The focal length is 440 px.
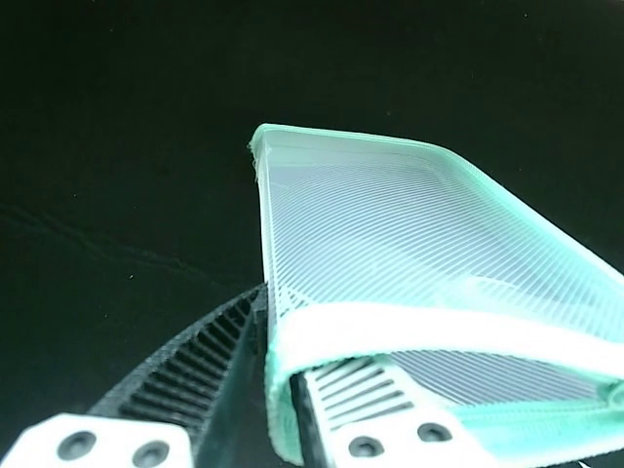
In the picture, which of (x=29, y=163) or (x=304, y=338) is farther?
(x=29, y=163)

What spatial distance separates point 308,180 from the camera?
10.23 inches

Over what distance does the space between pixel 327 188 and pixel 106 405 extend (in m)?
0.19

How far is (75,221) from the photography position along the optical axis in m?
0.26

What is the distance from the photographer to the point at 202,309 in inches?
10.94

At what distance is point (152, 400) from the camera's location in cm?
8.5

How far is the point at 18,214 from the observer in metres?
0.26

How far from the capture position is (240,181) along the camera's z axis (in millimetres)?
279

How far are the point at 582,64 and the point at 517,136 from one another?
0.07 m

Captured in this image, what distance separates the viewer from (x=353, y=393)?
0.291 feet

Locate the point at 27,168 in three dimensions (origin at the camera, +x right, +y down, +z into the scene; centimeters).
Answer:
(-16.1, -3.5, 26.1)

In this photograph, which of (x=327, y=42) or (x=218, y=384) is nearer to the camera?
(x=218, y=384)

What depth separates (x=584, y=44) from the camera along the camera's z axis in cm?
30.5

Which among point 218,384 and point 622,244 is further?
point 622,244

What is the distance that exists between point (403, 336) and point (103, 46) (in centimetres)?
25.6

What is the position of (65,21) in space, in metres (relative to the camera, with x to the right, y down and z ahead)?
(-0.141, -0.123, 0.265)

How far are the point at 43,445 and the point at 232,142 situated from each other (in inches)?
8.88

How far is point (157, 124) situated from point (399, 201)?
152mm

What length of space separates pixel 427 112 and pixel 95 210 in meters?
0.22

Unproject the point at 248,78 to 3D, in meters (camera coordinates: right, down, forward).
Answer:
(-0.033, -0.093, 0.277)

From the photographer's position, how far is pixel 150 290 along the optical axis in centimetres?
27.2
